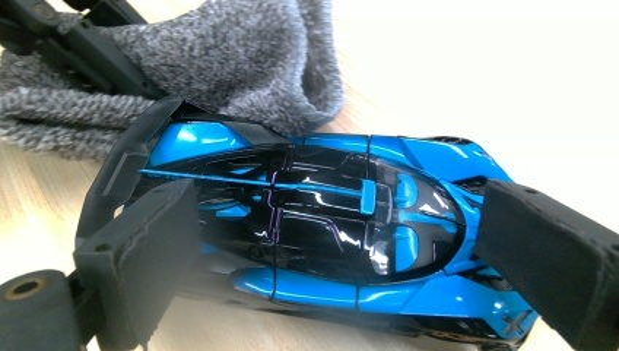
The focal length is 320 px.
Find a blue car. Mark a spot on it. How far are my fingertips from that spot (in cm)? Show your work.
Where the fingertips would meet: pixel (334, 193), depth ≈ 11.2 cm
Blue car: pixel (340, 214), depth ≈ 9.4 cm
Forward = object depth - fingertip depth = 9.4 - 11.2 = -1.8 cm
Right of the fingertips ≈ 0.1 cm
Down from the fingertips ≈ 0.5 cm
Distance = sqrt(forward^2 + right^2 + down^2) = sqrt((-1.8)^2 + 0.1^2 + 0.5^2) = 1.9 cm
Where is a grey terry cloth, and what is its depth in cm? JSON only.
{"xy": [240, 56], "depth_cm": 11.9}
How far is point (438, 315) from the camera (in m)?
0.087
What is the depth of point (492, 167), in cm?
10.9
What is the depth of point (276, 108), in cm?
11.7
